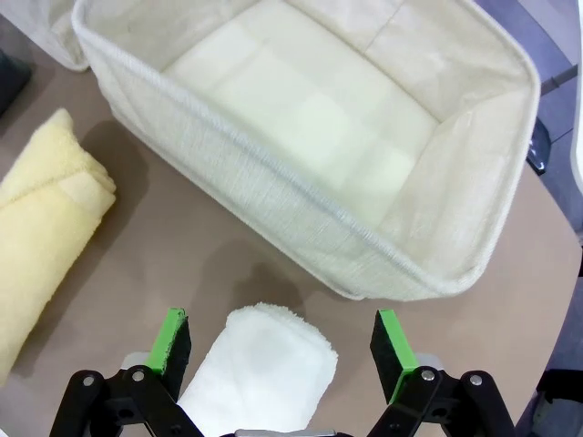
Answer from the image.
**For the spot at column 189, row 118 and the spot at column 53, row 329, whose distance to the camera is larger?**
The spot at column 53, row 329

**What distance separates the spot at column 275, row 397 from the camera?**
171 mm

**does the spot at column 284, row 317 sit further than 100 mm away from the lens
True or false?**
True

